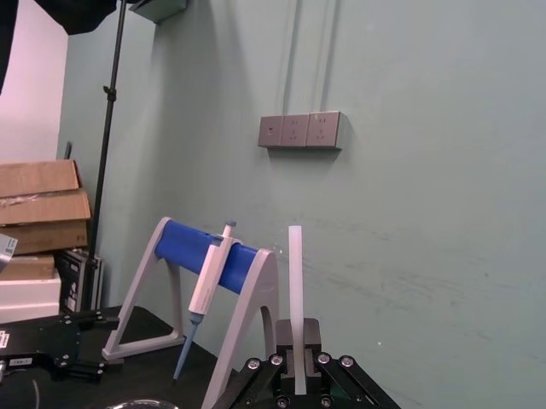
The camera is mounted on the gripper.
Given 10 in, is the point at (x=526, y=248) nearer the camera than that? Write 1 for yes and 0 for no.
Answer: 0
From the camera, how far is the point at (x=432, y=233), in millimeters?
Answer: 682
